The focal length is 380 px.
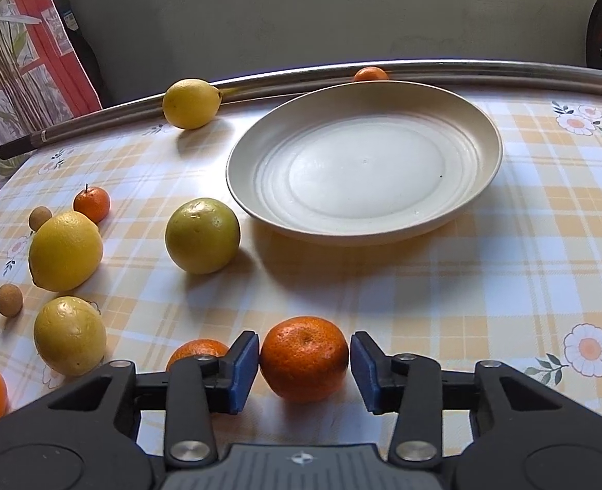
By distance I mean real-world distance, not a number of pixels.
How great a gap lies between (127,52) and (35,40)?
0.760 metres

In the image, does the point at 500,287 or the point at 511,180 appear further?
the point at 511,180

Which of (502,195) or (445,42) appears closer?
(502,195)

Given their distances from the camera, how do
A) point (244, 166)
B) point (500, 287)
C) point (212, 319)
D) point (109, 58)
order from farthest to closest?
point (109, 58), point (244, 166), point (212, 319), point (500, 287)

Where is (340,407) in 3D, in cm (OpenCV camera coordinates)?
(1.8, 7.3, 16.2)

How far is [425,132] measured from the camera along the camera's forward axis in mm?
285

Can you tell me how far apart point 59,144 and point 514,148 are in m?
0.597

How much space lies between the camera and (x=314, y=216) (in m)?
0.249

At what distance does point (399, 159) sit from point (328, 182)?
5.6 cm

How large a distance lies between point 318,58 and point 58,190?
45.99 inches

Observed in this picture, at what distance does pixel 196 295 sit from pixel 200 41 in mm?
1412

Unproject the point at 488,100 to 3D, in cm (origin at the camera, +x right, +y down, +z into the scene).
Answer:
(17.9, -13.7, 31.6)

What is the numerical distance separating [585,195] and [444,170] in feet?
0.349

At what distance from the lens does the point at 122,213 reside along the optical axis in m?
0.311

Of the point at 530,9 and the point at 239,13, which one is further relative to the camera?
the point at 239,13

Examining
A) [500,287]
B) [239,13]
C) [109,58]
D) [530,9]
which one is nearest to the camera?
[500,287]

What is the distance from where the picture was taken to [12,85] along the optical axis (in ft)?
2.215

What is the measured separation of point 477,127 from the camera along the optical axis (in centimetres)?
25.3

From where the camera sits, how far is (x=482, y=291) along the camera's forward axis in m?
0.186

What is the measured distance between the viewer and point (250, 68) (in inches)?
54.53

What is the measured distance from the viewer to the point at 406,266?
209 mm

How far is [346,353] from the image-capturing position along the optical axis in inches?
5.27

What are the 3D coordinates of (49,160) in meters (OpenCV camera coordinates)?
(-0.368, -0.124, 0.466)
